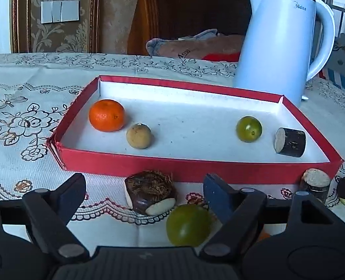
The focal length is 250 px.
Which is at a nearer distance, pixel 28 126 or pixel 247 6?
pixel 28 126

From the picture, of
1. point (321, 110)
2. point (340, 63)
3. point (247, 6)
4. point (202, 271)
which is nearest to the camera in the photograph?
point (202, 271)

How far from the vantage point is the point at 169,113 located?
1.180 ft

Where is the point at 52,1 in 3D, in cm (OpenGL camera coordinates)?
(-46.1, 53.8, -77.9)

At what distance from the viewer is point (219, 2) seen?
1.675 m

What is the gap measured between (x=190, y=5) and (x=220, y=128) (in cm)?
132.7

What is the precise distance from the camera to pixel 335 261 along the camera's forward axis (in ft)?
0.174

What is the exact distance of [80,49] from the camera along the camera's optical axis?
0.997 m

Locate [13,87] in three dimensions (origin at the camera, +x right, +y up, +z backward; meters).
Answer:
(-0.284, 0.090, -0.374)

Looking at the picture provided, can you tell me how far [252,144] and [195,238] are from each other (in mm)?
186

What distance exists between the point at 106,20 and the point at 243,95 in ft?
3.155

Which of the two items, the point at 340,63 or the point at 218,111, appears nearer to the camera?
the point at 218,111

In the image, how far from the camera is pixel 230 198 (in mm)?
110

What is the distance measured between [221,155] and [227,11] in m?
1.893

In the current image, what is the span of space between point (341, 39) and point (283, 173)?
3.637 metres

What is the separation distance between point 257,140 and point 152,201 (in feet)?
0.652

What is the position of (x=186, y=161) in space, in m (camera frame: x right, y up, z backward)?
(0.012, -0.019, -0.223)

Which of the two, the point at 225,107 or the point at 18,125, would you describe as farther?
the point at 225,107

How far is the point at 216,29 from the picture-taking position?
1652 millimetres

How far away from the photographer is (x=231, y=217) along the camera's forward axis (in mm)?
82

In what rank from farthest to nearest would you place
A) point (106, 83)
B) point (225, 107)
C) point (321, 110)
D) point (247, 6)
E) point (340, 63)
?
point (340, 63) → point (247, 6) → point (321, 110) → point (225, 107) → point (106, 83)

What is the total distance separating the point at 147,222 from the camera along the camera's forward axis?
0.197 metres

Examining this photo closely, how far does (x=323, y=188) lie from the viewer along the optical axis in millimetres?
213
